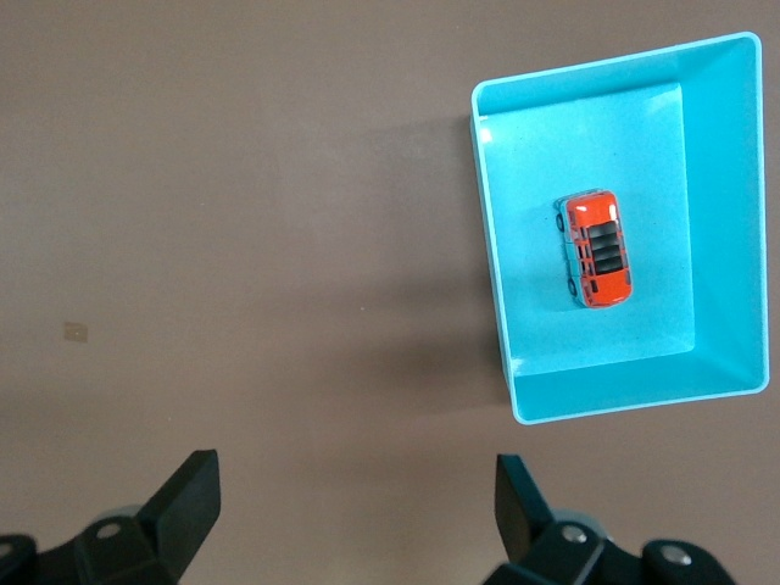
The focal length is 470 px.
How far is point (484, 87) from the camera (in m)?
0.401
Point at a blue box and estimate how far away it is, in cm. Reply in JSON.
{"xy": [659, 127], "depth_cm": 49.6}
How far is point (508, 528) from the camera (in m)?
0.131
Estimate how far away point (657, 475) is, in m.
0.567
